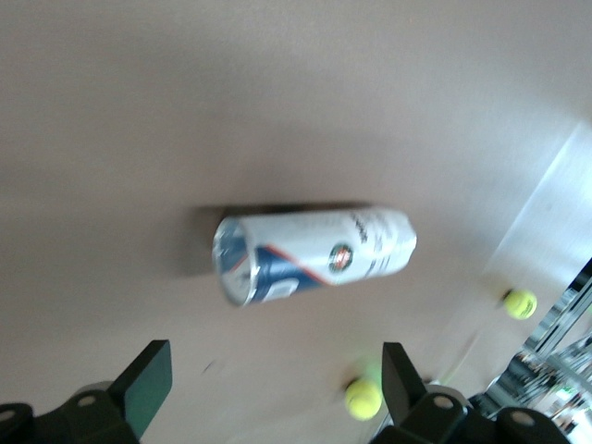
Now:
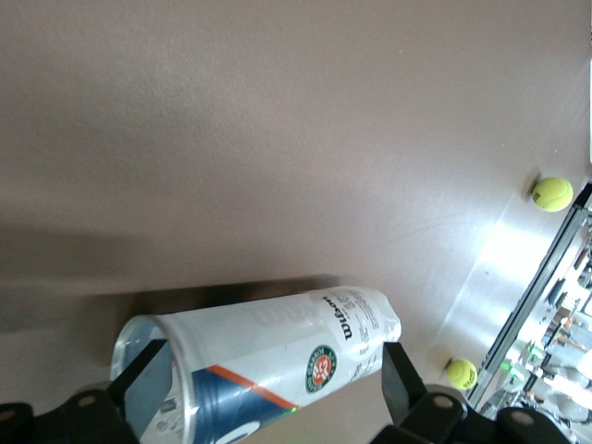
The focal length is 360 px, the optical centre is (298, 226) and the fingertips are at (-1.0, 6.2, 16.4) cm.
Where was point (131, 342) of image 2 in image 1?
[224, 236]
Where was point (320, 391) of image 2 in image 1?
[341, 273]
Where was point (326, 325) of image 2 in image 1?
[347, 230]
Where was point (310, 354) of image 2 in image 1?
[332, 247]
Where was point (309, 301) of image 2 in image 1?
[338, 215]
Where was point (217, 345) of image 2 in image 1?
[271, 235]
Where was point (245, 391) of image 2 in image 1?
[287, 262]
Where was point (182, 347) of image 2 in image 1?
[251, 232]
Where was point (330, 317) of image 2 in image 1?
[351, 226]
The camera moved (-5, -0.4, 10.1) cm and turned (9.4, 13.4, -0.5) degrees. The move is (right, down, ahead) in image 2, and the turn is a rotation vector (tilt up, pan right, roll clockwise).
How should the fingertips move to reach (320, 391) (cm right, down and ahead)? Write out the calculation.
In image 1: (341, 273)
Lens distortion: small
With the camera's turn undone = (341, 273) rotated by (-9.4, -13.4, 0.5) degrees = (256, 335)
Parallax in x = 256 - 320 = -64 px
Pixels from centre = 256 - 298 = -42 px
Depth = (focal length × move right - pixels from centre × move ahead) / parallax = (360 × (-5) - (-42) × 10.1) / (-64) = (-1800 - (-424.2)) / (-64) = -1375.8 / (-64) = 21.5 cm
Right of the camera = (x - centre x) × depth / focal length = (320 - 298) × 21.5 / 360 = 1.3 cm
Down from the camera = (y - centre y) × depth / focal length = (391 - 226) × 21.5 / 360 = 9.9 cm
Offset = (right, down, depth) - fingertips = (1.3, 9.9, 21.5) - (-1.0, 6.2, 16.4) = (2.3, 3.7, 5.1) cm
Between the fingers? no
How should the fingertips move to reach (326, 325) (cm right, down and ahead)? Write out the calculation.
In image 1: (347, 230)
Lens distortion: small
With the camera's turn undone = (347, 230) rotated by (-9.4, -13.4, 0.5) degrees = (262, 290)
Parallax in x = 262 - 326 = -64 px
Pixels from centre = 262 - 298 = -36 px
Depth = (focal length × move right - pixels from centre × move ahead) / parallax = (360 × (-5) - (-36) × 10.1) / (-64) = (-1800 - (-363.6)) / (-64) = -1436.4 / (-64) = 22.4 cm
Right of the camera = (x - centre x) × depth / focal length = (326 - 298) × 22.4 / 360 = 1.7 cm
Down from the camera = (y - centre y) × depth / focal length = (325 - 226) × 22.4 / 360 = 6.2 cm
Offset = (right, down, depth) - fingertips = (1.7, 6.2, 22.4) - (-1.0, 6.2, 16.4) = (2.7, 0.0, 6.0) cm
Between the fingers? no
